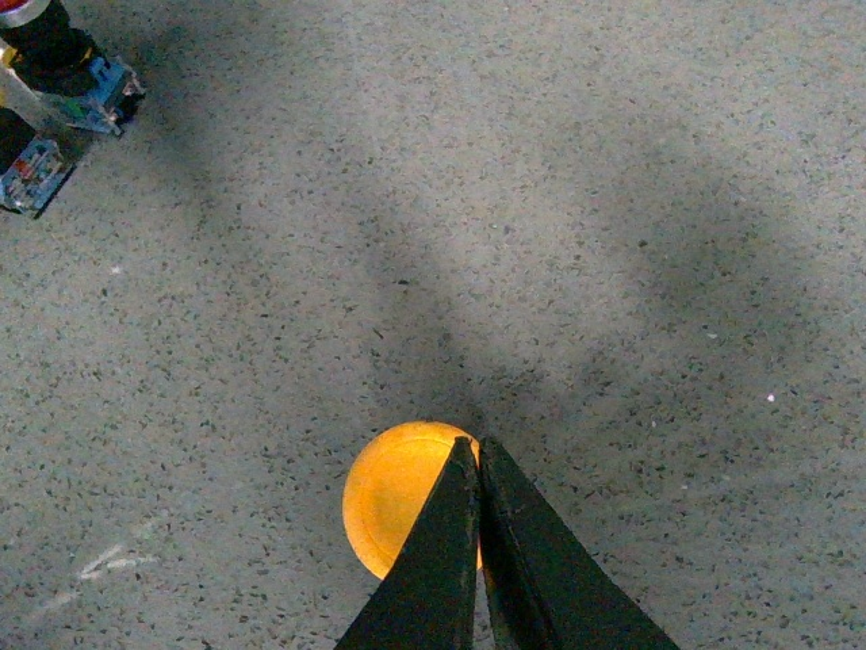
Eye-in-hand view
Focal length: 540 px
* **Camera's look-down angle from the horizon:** 67 degrees
